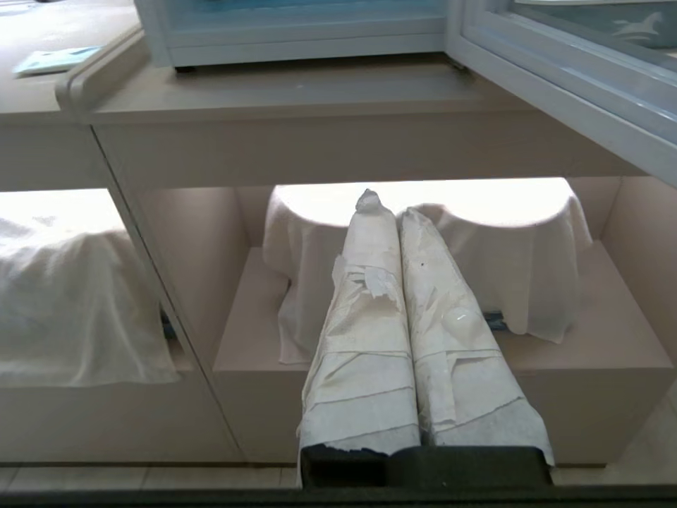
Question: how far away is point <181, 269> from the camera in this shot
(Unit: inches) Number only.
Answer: 28.9

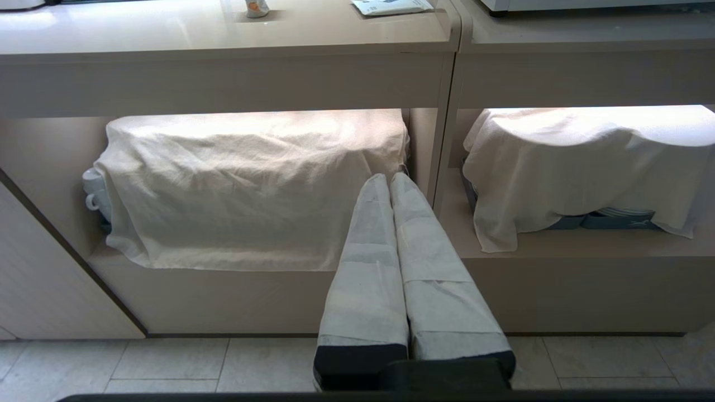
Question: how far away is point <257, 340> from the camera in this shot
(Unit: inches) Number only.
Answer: 45.1

